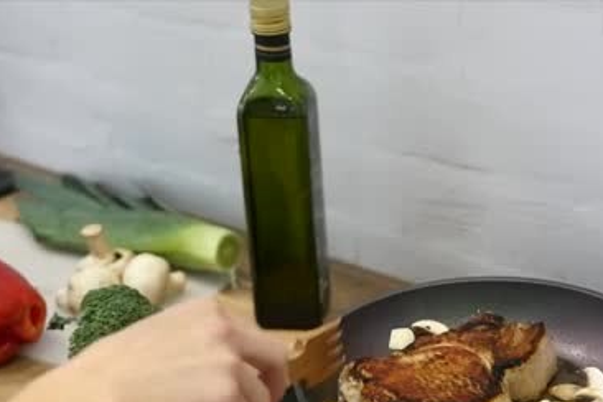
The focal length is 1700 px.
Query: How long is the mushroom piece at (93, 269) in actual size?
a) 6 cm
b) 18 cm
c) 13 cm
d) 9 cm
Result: a
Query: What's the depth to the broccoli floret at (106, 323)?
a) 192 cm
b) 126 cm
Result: b
